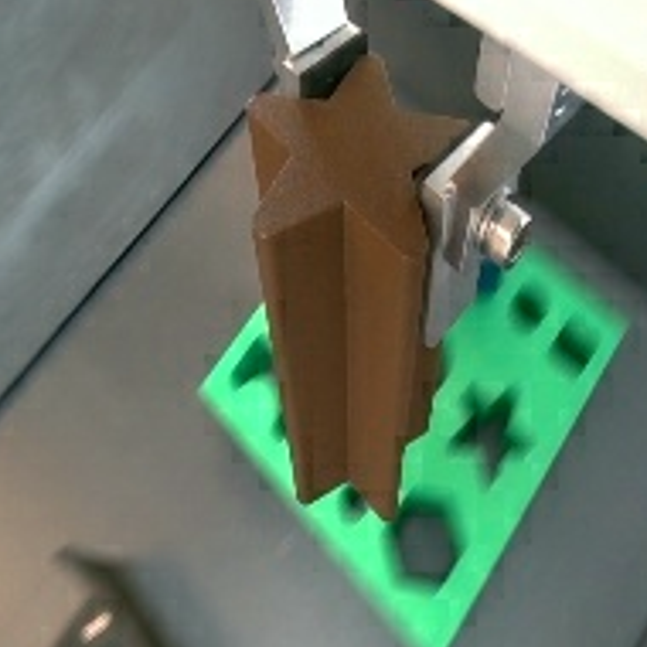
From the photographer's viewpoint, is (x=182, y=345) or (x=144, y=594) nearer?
(x=144, y=594)

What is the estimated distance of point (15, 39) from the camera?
0.482 meters

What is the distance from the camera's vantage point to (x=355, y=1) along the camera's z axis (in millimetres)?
528

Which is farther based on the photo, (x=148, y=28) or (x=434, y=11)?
(x=148, y=28)

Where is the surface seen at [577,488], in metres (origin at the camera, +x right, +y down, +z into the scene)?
(0.198, 0.097, 0.398)

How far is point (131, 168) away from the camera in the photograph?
52.3 centimetres

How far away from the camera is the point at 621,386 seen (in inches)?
16.43

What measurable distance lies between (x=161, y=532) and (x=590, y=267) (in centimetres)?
40.6

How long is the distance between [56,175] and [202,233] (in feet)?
0.435

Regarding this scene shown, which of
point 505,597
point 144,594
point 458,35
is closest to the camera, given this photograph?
point 505,597

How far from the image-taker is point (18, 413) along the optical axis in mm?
494

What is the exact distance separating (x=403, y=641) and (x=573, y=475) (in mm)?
164

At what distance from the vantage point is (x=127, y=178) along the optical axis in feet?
1.714

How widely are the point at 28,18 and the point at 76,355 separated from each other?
22.4cm

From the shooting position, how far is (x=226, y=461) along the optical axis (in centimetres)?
45.0

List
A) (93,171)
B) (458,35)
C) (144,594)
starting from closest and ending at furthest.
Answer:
(144,594)
(458,35)
(93,171)

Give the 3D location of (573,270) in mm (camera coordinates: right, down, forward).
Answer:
(223, -35, 460)

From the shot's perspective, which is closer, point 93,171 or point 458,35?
point 458,35

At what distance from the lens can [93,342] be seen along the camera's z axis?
1.660ft

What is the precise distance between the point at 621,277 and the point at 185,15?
1.463 ft

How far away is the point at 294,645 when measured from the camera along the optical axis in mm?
395

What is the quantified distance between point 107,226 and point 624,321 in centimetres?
47.3

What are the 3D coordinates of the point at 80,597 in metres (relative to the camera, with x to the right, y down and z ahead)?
(-0.196, 0.166, 0.432)
